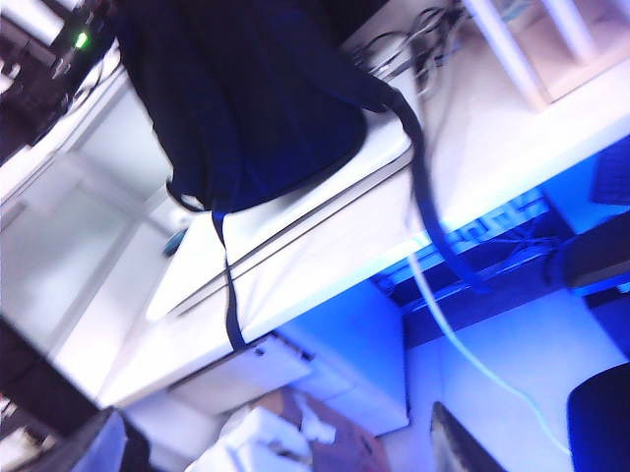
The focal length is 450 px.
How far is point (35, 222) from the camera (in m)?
1.23
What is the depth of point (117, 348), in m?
1.19
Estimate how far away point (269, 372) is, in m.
1.06
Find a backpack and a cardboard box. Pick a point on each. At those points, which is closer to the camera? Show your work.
Backpack: at (248, 88), depth ~ 63.0 cm
Cardboard box: at (355, 451), depth ~ 116.4 cm
Depths: 63.0 < 116.4
Closer to the camera: backpack
